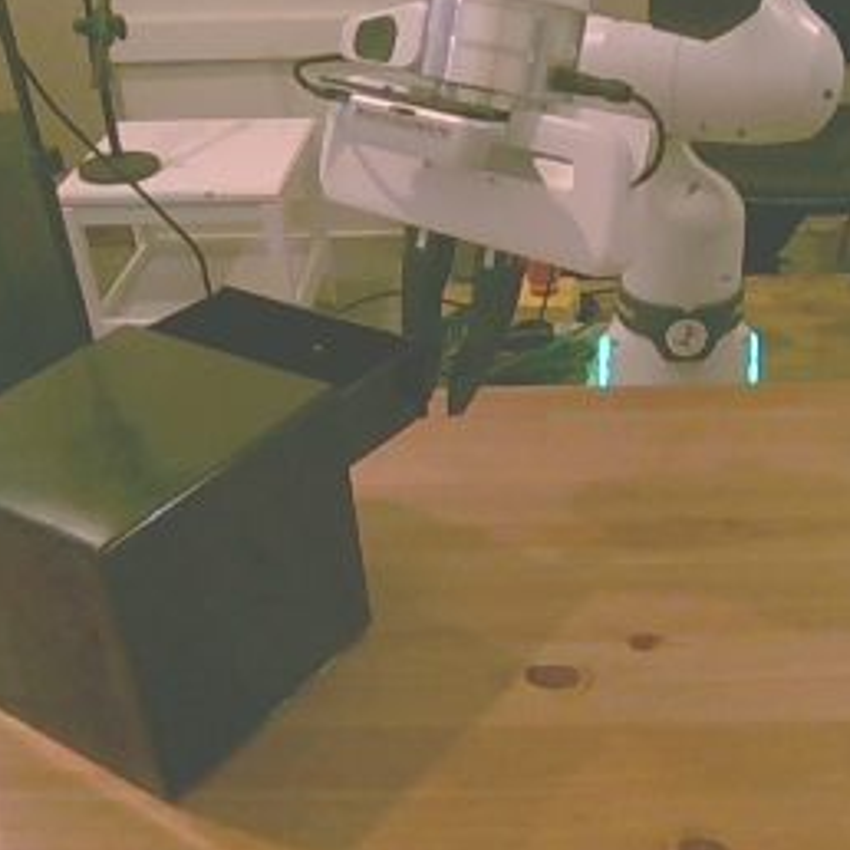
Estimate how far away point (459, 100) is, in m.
0.66
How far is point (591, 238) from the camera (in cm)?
64.4
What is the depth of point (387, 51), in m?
0.68
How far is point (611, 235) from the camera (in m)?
0.64
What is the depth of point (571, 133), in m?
0.64
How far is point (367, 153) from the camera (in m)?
0.72
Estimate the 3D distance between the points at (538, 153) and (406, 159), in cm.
8.5
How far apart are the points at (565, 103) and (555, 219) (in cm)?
6.0
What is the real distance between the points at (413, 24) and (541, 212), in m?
0.12
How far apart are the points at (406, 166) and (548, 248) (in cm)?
10.3
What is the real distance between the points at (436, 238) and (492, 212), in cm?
4.7
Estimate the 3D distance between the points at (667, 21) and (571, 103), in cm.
10.6
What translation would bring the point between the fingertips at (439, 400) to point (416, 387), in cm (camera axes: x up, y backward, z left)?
0.8, -0.1, 1.3
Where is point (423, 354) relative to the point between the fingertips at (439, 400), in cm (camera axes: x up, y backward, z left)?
2.6, 0.5, 0.9
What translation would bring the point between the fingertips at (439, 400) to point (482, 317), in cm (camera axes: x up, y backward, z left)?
4.2, 4.0, -2.5
